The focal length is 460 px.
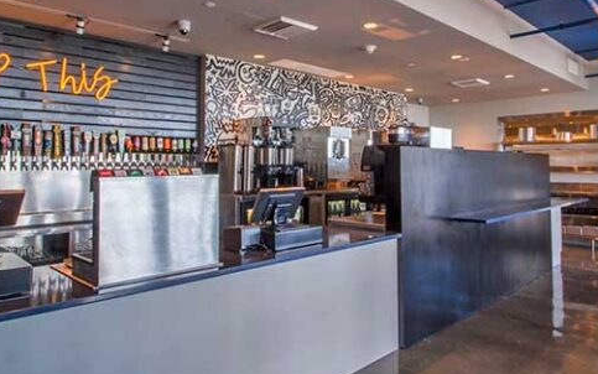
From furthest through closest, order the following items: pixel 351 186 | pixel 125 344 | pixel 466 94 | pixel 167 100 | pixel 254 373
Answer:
pixel 466 94 > pixel 351 186 > pixel 167 100 > pixel 254 373 > pixel 125 344

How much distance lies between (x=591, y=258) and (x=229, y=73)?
6.59 meters

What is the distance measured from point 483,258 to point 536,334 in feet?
3.27

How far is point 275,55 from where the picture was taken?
607 cm

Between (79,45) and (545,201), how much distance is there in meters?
6.37

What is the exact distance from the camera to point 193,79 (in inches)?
244

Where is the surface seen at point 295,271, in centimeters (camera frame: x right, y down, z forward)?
(-2, 54, 301)

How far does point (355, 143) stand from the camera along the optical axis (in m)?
7.75

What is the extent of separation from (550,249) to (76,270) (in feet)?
21.1

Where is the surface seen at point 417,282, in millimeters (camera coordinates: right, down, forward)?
(1052, 835, 4010)

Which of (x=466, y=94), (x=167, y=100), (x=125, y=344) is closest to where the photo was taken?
(x=125, y=344)

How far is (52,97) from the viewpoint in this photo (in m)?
5.02

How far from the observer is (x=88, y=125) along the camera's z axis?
5302mm

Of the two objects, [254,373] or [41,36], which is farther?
[41,36]

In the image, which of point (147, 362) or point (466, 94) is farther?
point (466, 94)

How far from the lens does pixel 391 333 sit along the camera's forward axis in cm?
378

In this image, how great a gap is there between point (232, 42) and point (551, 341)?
15.1 ft

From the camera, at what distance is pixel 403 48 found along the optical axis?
219 inches

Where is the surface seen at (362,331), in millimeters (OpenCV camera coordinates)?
(484, 1076, 3496)

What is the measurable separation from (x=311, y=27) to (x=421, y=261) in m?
2.63

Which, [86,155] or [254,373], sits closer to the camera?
[254,373]

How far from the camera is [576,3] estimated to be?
17.3 ft

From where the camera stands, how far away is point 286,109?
7.28 meters
